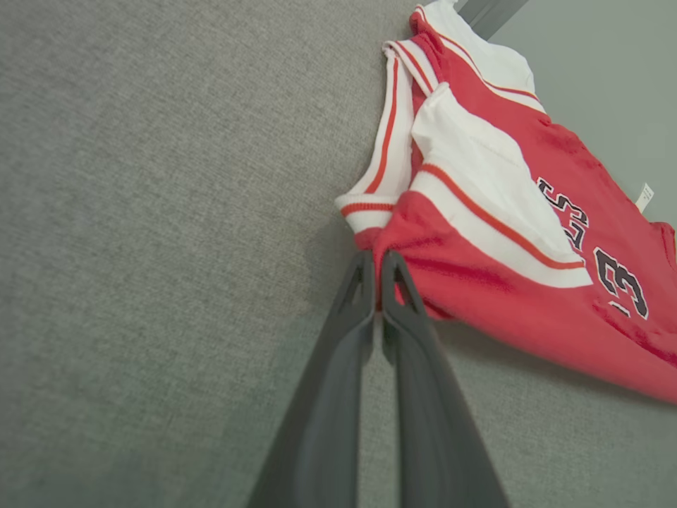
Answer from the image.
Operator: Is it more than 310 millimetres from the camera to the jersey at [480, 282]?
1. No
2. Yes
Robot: 1
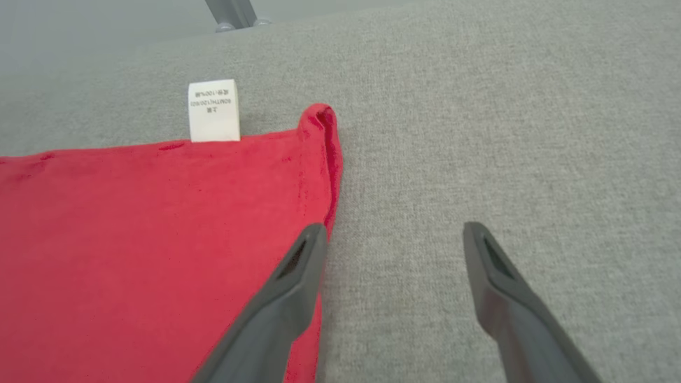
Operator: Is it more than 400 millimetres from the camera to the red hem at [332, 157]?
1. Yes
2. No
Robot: 2
